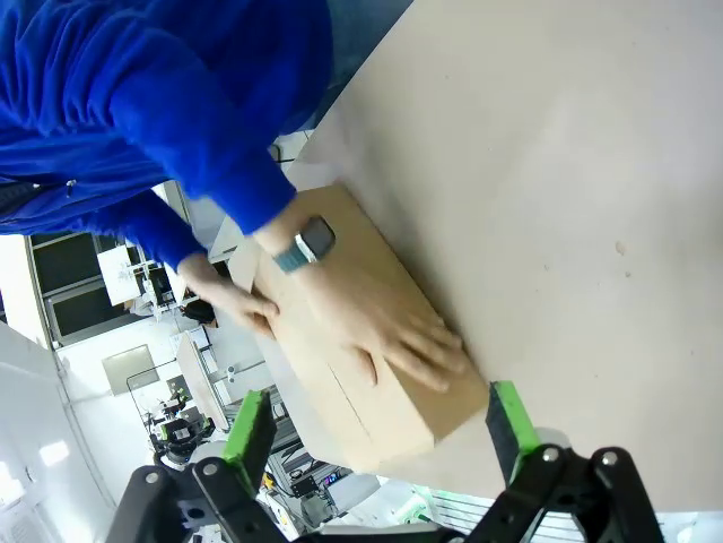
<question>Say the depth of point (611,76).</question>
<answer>24.6 cm from the camera.</answer>
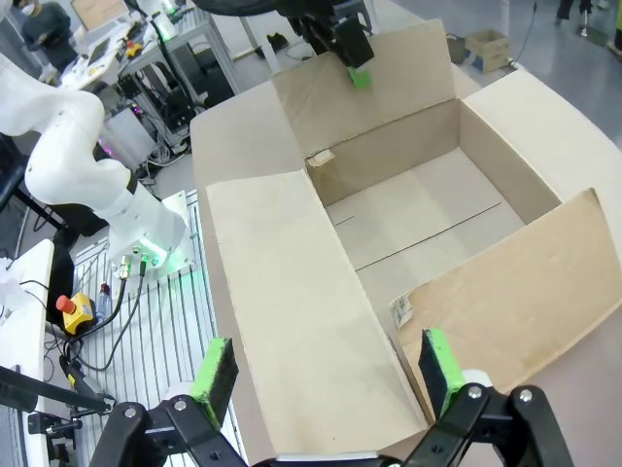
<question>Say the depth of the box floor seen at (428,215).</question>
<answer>47.9 cm from the camera.</answer>
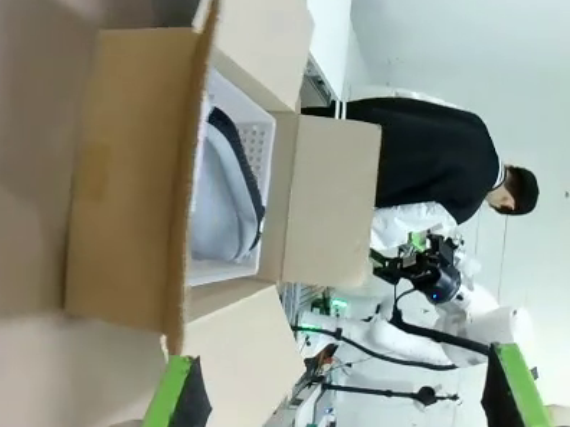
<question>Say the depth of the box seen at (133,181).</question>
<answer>41.8 cm from the camera.</answer>
